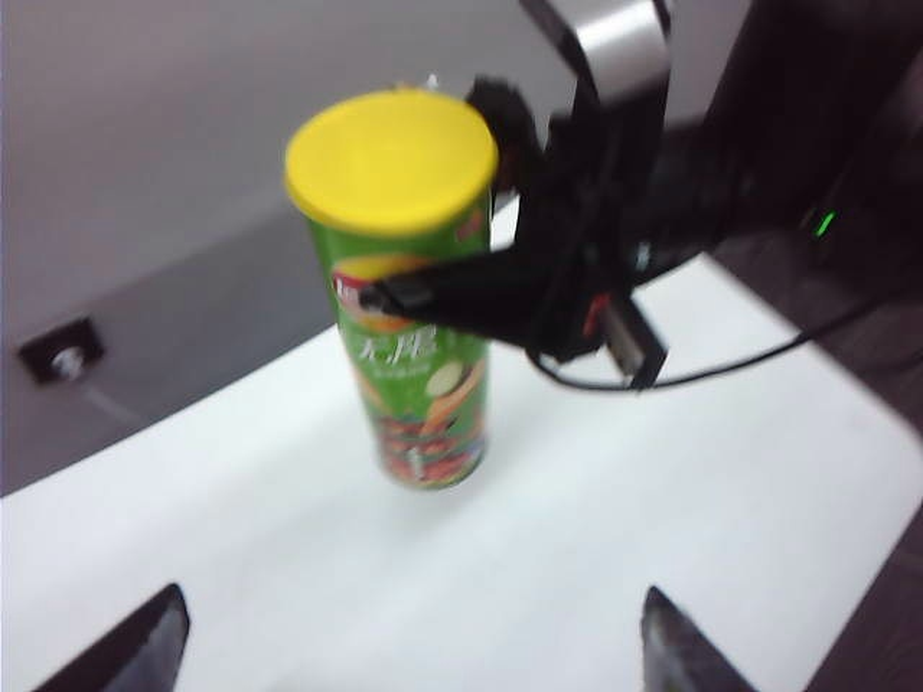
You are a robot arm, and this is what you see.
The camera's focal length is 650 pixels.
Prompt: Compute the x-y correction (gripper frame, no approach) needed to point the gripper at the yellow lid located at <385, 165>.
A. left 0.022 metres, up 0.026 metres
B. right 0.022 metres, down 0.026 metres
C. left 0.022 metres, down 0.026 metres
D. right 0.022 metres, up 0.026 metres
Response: A

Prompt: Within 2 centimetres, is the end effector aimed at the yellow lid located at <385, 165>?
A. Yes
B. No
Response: B

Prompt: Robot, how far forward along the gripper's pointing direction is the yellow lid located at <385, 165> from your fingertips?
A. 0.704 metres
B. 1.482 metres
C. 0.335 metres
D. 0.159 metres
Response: D

